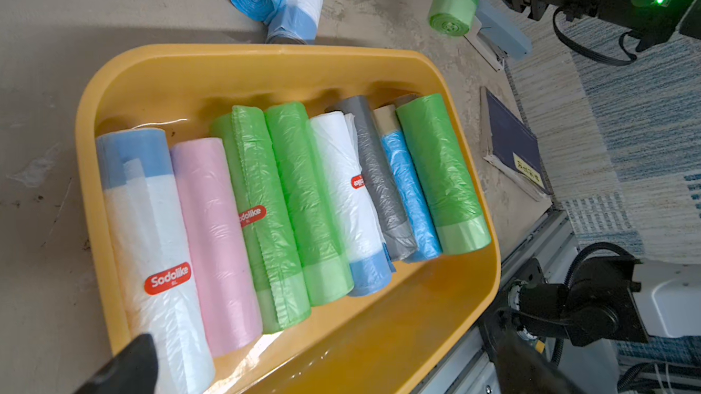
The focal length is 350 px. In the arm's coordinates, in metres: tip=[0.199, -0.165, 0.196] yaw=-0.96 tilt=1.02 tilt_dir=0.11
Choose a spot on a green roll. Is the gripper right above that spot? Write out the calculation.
Green roll: pixel (431, 137)
Where the gripper would land: (177, 321)
Gap right in the picture ~ 0.206 m
Gap up in the picture ~ 0.146 m
Picture right, in the arm's axes = (cos(yaw), sin(yaw)) = (cos(-0.96), sin(-0.96)) = (0.574, -0.819)
Picture up, in the arm's axes = (-sin(yaw), cos(yaw)) = (0.819, 0.574)
Move = gap right * picture right + gap up * picture up = 0.206 * (0.574, -0.819) + 0.146 * (0.819, 0.574) = (0.238, -0.085) m
Target = tip + move = (0.199, -0.165) + (0.238, -0.085) = (0.437, -0.250) m
Distance to move = sqrt(0.238**2 + (-0.085)**2) = 0.253 m
Lined up (within 0.02 m)? 0.253 >= 0.02, so no
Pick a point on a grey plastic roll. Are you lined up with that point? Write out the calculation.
Grey plastic roll: pixel (379, 180)
Where the gripper would land: (177, 321)
Gap right in the picture ~ 0.162 m
Gap up in the picture ~ 0.105 m
Picture right, in the arm's axes = (cos(yaw), sin(yaw)) = (cos(-0.96), sin(-0.96)) = (0.574, -0.819)
Picture up, in the arm's axes = (-sin(yaw), cos(yaw)) = (0.819, 0.574)
Move = gap right * picture right + gap up * picture up = 0.162 * (0.574, -0.819) + 0.105 * (0.819, 0.574) = (0.179, -0.072) m
Target = tip + move = (0.199, -0.165) + (0.179, -0.072) = (0.378, -0.237) m
Distance to move = sqrt(0.179**2 + (-0.072)**2) = 0.193 m
Lined up (within 0.02 m)? 0.193 >= 0.02, so no
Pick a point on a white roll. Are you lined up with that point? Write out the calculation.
White roll: pixel (298, 14)
Where the gripper would land: (177, 321)
Gap right in the picture ~ 0.070 m
Gap up in the picture ~ 0.234 m
Picture right, in the arm's axes = (cos(yaw), sin(yaw)) = (cos(-0.96), sin(-0.96)) = (0.574, -0.819)
Picture up, in the arm's axes = (-sin(yaw), cos(yaw)) = (0.819, 0.574)
Move = gap right * picture right + gap up * picture up = 0.070 * (0.574, -0.819) + 0.234 * (0.819, 0.574) = (0.232, 0.077) m
Target = tip + move = (0.199, -0.165) + (0.232, 0.077) = (0.431, -0.088) m
Distance to move = sqrt(0.232**2 + 0.077**2) = 0.244 m
Lined up (within 0.02 m)? 0.244 >= 0.02, so no
